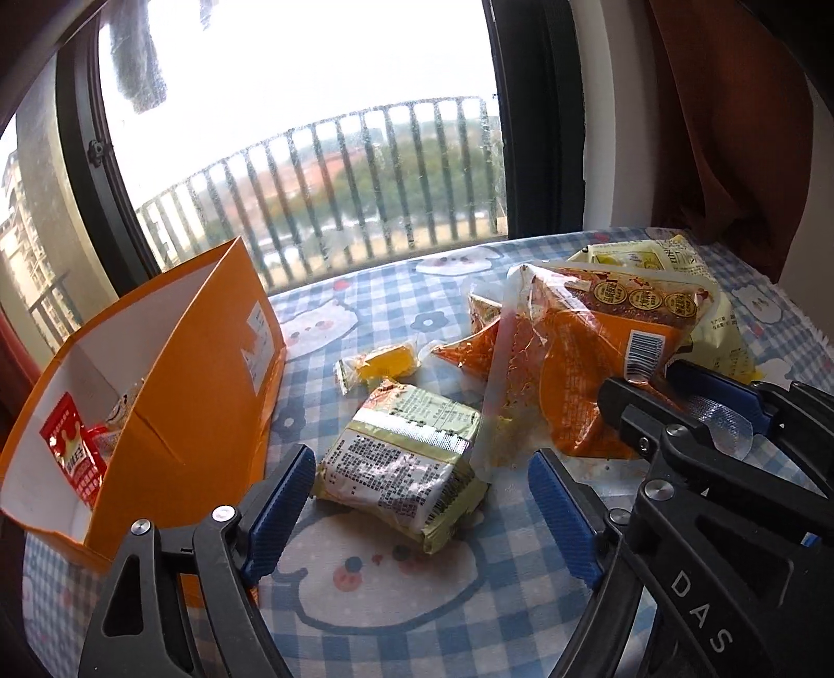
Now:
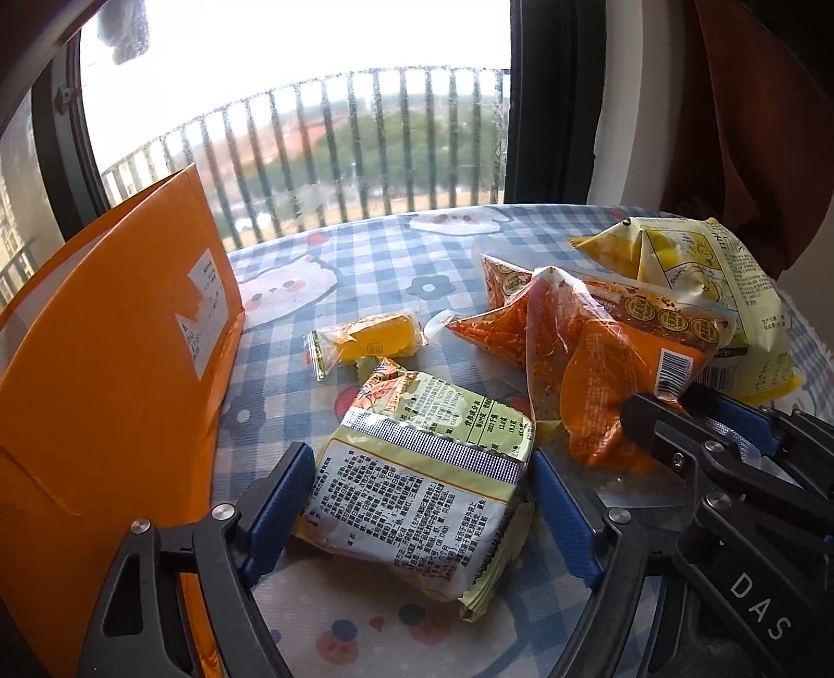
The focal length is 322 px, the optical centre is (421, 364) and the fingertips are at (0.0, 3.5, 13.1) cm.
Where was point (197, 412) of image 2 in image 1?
[255, 419]
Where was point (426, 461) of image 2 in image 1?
[404, 439]
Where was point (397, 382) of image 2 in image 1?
[392, 391]
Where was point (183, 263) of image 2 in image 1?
[242, 313]
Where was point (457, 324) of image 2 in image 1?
[440, 350]
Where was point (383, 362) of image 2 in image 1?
[385, 379]
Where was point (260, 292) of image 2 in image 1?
[298, 330]
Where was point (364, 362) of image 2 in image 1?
[373, 380]
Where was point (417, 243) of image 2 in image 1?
[421, 285]
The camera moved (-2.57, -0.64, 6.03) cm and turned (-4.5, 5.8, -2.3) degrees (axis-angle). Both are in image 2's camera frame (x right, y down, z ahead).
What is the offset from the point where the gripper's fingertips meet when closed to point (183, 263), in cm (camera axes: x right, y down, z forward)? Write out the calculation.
Same point in image 1: (242, 313)
Lens distortion: too large to triangulate
Depth by eye ≈ 11.6 cm
Right of the camera ≈ -11.3 cm
Down from the camera ≈ -4.8 cm
Offset = (right, down, depth) - fingertips = (-11.3, -4.8, 11.6) - (0.0, 3.5, 13.1) = (-11.3, -8.3, -1.5) cm
Would closing now pinch that exact spot? no
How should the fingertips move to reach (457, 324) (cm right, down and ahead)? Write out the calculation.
Same point in image 1: (440, 350)
Lens distortion: small
With the camera's turn undone = (440, 350) rotated by (4.5, -5.8, 2.3) degrees = (408, 325)
Disparity in x = 408 - 457 = -49 px
Pixels from centre = 408 - 421 = -13 px
Depth = (focal length · move right - pixels from centre · move ahead) / disparity = (322 · (-2.57) - (-13) · 6.03) / (-49) = (-827.54 - (-78.39)) / (-49) = -749.15 / (-49) = 15.3 cm
Right of the camera = (x - centre x) · depth / focal length = (457 - 421) · 15.3 / 322 = 1.7 cm
Down from the camera = (y - centre y) · depth / focal length = (324 - 364) · 15.3 / 322 = -1.9 cm
Offset = (right, down, depth) - fingertips = (1.7, -1.9, 15.3) - (0.0, 3.5, 13.1) = (1.7, -5.4, 2.2) cm
Would closing now pinch that exact spot? no
